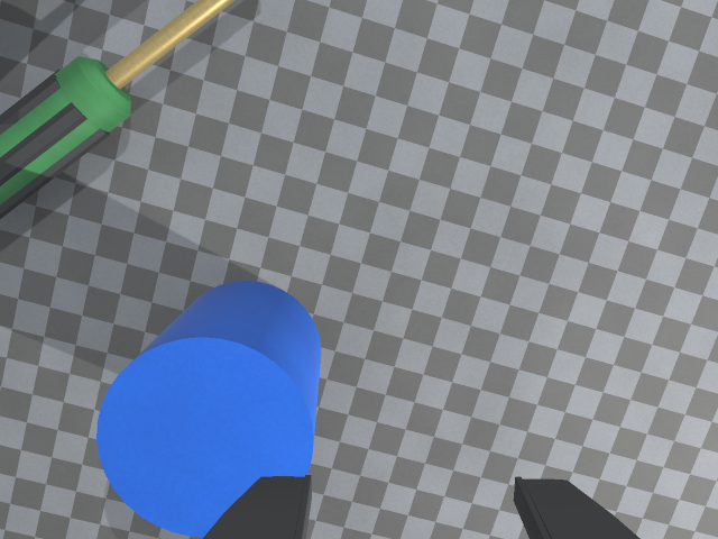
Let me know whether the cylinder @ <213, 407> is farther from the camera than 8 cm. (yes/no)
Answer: yes
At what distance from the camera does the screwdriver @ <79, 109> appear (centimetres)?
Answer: 15.0
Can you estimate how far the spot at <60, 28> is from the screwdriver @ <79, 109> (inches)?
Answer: 1.3
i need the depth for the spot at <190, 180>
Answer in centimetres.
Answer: 17.3
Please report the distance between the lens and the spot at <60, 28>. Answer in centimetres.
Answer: 16.5
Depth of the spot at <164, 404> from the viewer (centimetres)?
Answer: 12.4
